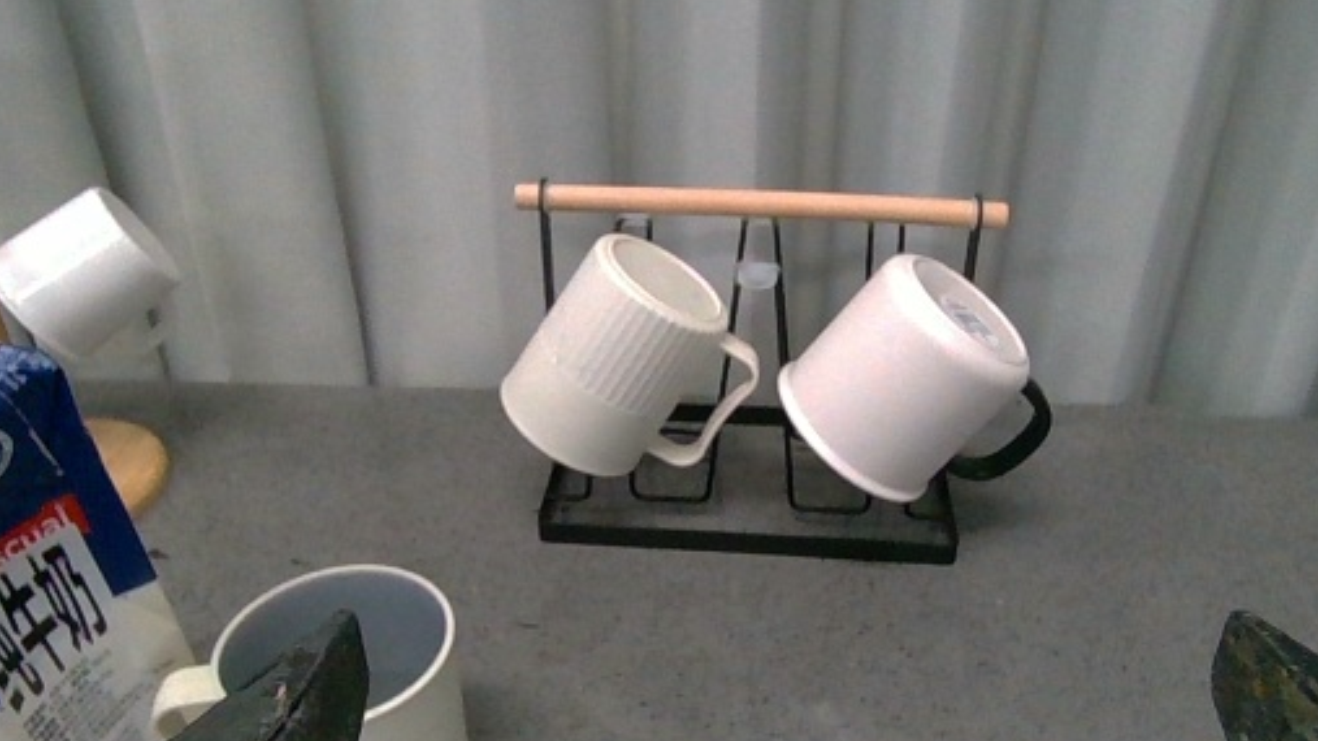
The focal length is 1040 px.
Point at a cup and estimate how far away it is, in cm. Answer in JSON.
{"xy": [635, 328], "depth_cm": 47.8}
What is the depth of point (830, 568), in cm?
54.9
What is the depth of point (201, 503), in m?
0.596
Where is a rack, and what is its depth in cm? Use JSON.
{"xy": [762, 497], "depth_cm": 60.0}
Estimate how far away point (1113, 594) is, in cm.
53.2
